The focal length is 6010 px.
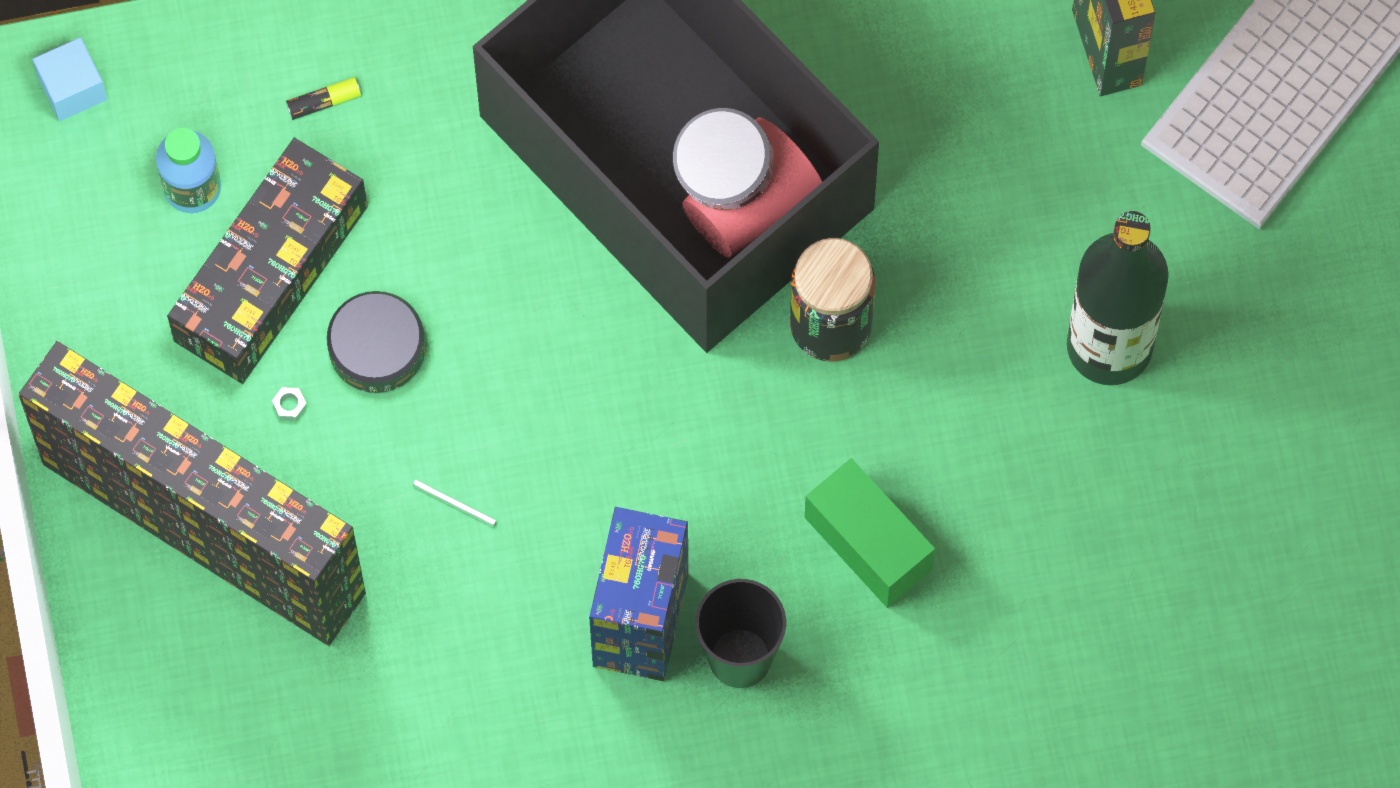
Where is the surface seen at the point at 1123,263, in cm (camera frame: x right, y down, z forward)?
(35.4, -10.9, 502.5)

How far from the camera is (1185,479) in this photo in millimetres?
5232

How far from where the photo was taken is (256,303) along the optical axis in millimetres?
5208

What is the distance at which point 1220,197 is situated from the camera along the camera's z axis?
17.391 ft

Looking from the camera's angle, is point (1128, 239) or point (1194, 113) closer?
point (1128, 239)

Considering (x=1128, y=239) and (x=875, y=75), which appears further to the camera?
(x=875, y=75)

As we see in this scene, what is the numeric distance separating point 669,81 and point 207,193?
0.423 metres

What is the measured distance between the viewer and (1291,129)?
5.315 m

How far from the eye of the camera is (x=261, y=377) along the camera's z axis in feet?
17.267

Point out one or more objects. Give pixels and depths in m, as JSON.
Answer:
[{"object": "box", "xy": [193, 493], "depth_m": 5.021}, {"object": "cup", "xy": [740, 630], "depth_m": 5.185}]

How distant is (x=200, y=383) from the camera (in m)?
5.261

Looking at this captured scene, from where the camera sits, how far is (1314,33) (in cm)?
534.4

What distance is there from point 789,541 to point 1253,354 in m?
0.442

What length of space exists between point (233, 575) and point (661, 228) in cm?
49.5

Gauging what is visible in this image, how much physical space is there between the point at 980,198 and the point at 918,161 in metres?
0.065

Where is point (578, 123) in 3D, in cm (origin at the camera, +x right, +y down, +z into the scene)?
(-10.8, -24.0, 533.3)

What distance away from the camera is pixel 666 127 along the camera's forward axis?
533.2cm
